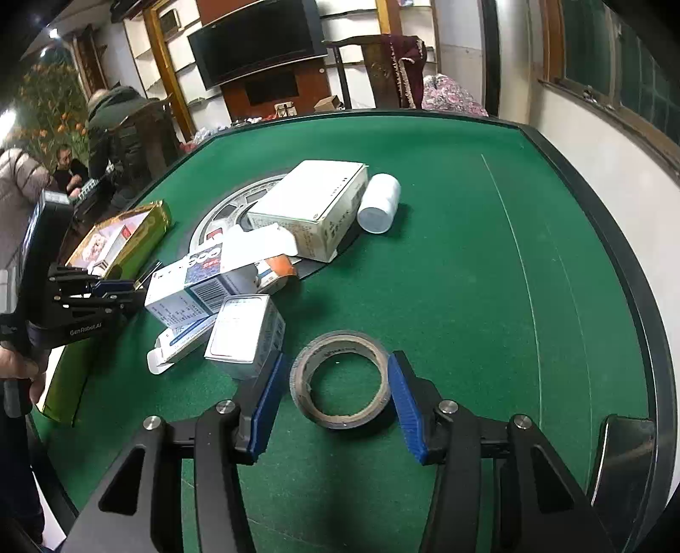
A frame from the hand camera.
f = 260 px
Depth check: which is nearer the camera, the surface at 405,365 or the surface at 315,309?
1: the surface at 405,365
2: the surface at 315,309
1

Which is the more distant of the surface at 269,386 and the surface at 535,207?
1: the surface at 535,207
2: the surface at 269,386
1

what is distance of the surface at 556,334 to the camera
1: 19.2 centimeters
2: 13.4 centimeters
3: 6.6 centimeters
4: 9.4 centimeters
2

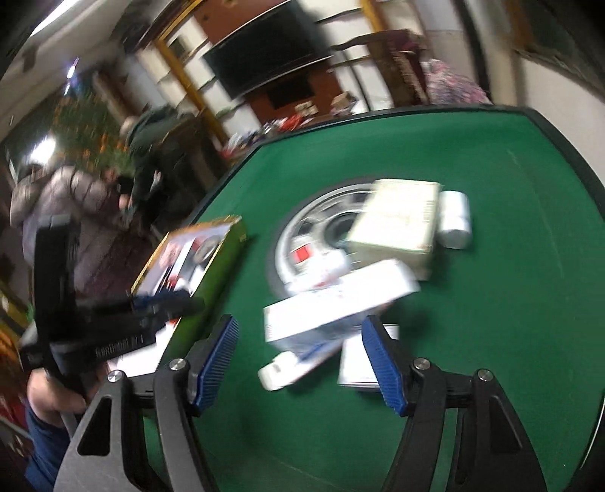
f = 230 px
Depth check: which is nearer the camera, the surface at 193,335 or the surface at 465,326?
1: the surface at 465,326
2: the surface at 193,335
1

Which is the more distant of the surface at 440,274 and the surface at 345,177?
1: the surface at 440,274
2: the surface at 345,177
2

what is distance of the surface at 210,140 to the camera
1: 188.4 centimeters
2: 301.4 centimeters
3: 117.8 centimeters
3

